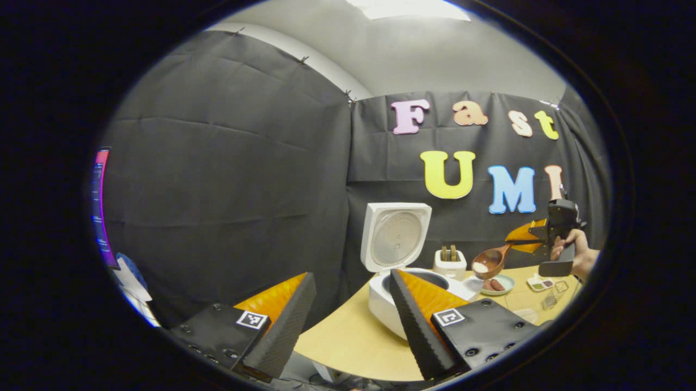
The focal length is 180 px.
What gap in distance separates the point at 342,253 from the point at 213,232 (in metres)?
0.894

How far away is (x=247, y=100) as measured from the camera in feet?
1.964

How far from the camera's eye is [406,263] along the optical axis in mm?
612

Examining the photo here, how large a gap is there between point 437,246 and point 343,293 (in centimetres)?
83.2

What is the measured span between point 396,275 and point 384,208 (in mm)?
370

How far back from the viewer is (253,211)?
692 mm

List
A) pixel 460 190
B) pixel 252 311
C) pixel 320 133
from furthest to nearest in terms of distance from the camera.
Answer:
1. pixel 320 133
2. pixel 460 190
3. pixel 252 311

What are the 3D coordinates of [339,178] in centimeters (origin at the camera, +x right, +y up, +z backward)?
(-6.8, 16.4, -121.7)

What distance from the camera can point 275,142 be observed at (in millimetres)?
777

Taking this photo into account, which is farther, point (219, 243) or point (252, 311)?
point (219, 243)

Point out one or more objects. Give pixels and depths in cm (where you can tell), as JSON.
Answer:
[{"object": "wooden spoon", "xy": [489, 263]}, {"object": "white rice cooker", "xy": [380, 304], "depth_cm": 42.5}, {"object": "wire chopstick holder", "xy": [554, 296]}]

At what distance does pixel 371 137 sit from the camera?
1.256m

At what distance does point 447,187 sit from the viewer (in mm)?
933

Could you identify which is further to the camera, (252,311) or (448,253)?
(448,253)

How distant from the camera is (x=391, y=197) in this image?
3.661 ft

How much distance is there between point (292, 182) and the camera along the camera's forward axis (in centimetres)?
88.6

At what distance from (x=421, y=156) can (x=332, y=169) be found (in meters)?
0.607

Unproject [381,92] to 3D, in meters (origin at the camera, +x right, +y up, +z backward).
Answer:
(0.674, 2.471, -2.849)
